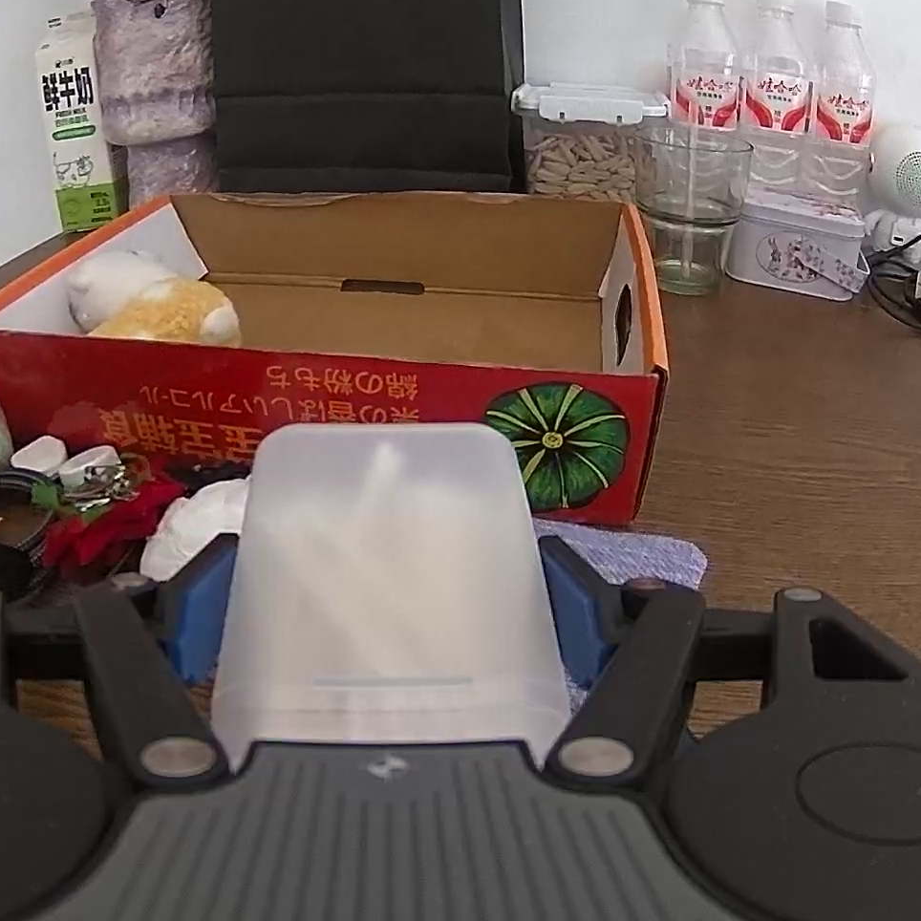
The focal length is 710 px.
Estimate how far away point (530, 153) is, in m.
0.525
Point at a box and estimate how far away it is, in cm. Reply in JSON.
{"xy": [513, 313], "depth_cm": 45.2}
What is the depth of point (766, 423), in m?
0.332
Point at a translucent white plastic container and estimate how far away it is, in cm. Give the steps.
Location: (386, 598)
Edge pixels: (230, 596), (547, 594)
Apparent size = sqrt((547 - 230)**2 + (596 - 594)**2) = 317 px
Physical size ~ 5.0 cm
Distance from the camera = focal length * physical size / apparent size = 710 * 5.0 / 317 = 11.2 cm
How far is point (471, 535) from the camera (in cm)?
11.6
